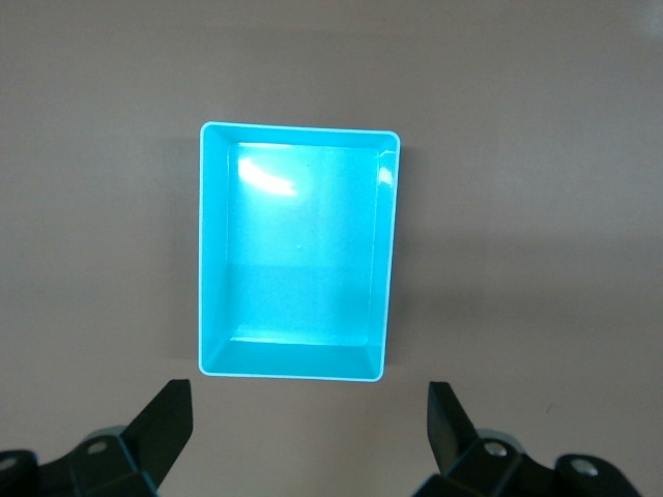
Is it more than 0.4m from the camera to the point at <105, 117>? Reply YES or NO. YES
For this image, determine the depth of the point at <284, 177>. Looking through the camera, the point at <284, 177> is about 0.59m away.
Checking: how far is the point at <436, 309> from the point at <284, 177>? In the real scene, the point at <436, 309> and the point at <284, 177> are separated by 0.31m, point to point.
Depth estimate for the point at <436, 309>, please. The z-distance from the camera to the point at <436, 309> is 0.62m.
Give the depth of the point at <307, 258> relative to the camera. Measured from the camera, the point at <307, 258> is 0.61m away.
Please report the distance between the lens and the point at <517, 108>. From the lens, the point at <517, 108> is about 0.58m away.
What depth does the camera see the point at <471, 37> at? From the lens, the point at <471, 37> is about 0.57m away.
